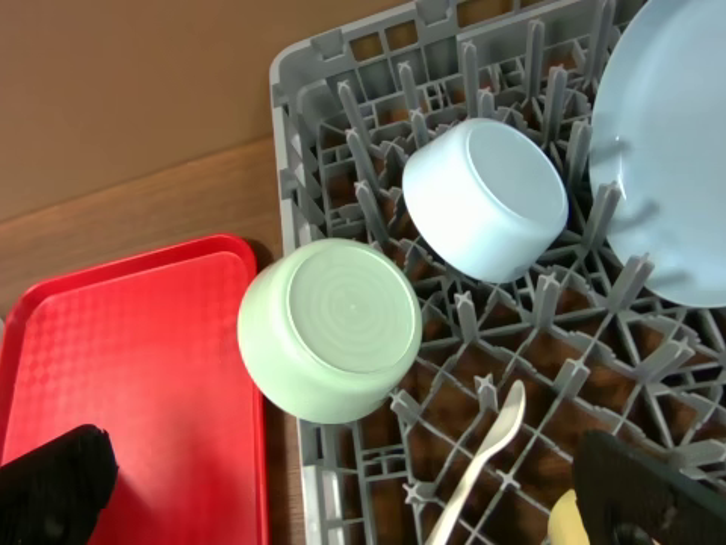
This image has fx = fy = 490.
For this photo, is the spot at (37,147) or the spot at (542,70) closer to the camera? spot at (542,70)
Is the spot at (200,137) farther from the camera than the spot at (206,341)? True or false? true
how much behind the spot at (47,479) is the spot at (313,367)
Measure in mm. 194
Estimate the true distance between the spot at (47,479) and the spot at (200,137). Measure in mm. 504
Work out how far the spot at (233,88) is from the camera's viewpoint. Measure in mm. 476
